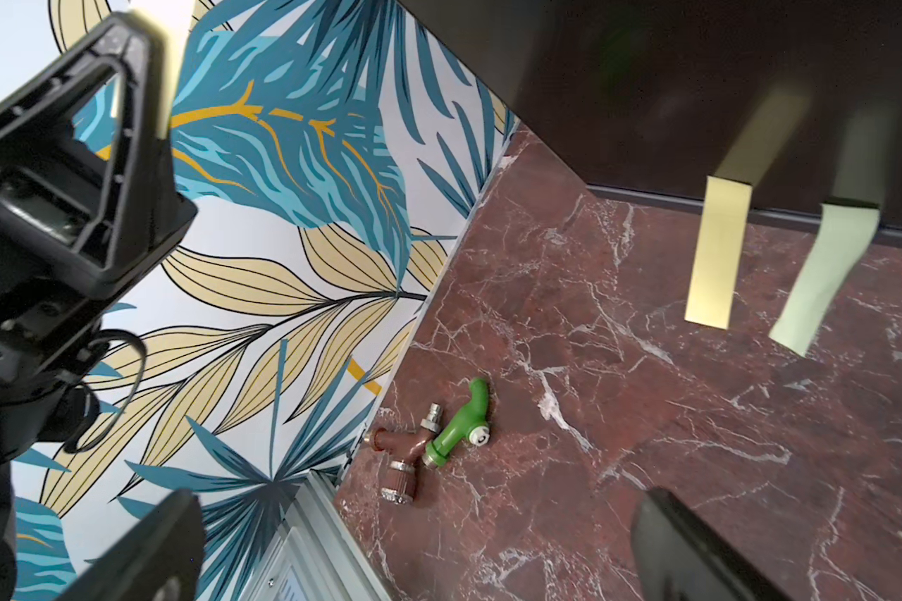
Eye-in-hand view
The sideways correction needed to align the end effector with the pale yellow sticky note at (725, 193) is 15.7 centimeters right.
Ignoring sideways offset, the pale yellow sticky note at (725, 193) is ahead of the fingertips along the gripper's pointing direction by 16.6 centimeters.
